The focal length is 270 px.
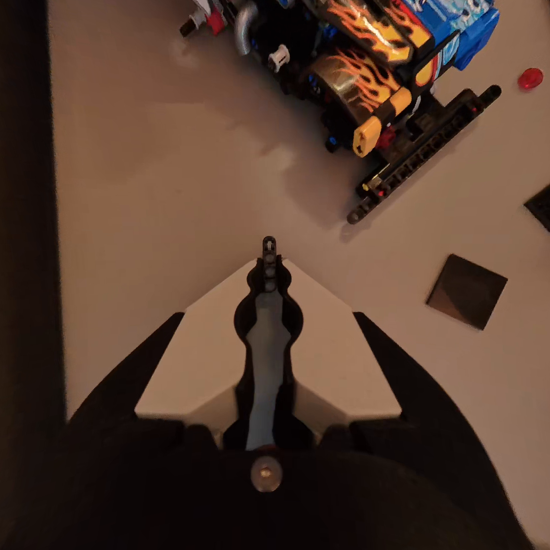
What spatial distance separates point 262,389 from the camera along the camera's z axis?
156 mm

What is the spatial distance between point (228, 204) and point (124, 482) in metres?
0.147

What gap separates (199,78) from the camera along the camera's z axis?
0.178m

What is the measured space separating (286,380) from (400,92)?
12.3 cm

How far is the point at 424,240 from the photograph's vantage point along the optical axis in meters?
0.160

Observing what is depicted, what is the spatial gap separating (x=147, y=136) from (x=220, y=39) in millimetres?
78

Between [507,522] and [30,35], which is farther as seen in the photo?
[30,35]

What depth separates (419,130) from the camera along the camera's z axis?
0.147 m

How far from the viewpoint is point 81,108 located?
0.592 feet

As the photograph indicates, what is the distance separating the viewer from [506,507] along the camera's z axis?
0.048 metres

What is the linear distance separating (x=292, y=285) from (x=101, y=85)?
0.190 meters

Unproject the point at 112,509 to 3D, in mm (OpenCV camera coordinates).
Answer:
(-27, 39, 42)

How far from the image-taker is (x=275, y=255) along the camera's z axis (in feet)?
0.505

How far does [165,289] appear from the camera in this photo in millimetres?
165

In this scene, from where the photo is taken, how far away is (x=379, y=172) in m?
0.146

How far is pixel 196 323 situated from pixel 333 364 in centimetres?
4.5

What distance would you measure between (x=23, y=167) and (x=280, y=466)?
0.214 metres

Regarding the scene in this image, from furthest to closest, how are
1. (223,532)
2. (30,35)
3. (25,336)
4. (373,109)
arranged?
(30,35) → (25,336) → (373,109) → (223,532)

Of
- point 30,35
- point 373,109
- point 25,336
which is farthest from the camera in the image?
point 30,35

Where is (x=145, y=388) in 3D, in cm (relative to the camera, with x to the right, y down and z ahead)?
(-3.3, 2.9, 6.7)

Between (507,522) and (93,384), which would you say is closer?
(507,522)

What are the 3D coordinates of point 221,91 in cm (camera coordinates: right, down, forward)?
(-3.4, -11.6, 17.7)
